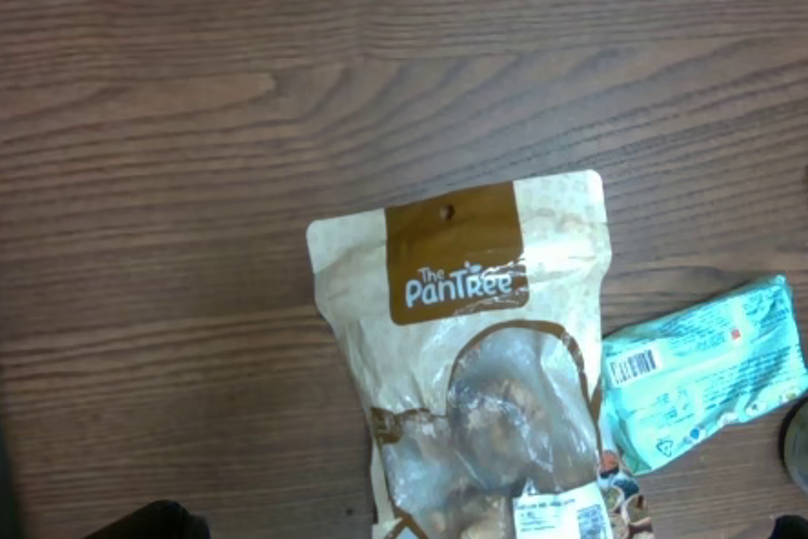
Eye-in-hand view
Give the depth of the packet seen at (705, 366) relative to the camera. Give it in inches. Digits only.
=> 12.6
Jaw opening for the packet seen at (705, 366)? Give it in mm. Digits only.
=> 64
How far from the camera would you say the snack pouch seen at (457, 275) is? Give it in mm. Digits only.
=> 290
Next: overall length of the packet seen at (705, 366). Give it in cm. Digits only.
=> 10.5
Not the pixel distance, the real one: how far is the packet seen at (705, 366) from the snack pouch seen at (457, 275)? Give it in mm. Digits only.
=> 144
